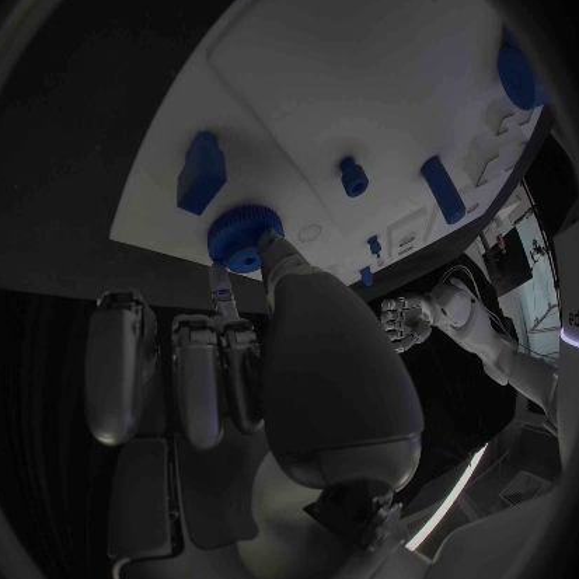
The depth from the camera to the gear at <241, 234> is 130 millimeters.
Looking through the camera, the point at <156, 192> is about 86 millimeters away.
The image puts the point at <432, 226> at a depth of 228 millimeters.
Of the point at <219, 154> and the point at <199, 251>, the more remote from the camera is the point at <199, 251>.
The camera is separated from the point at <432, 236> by 276 millimeters.
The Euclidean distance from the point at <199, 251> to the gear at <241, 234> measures 49 millimeters.
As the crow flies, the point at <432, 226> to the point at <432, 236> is 63 millimeters.
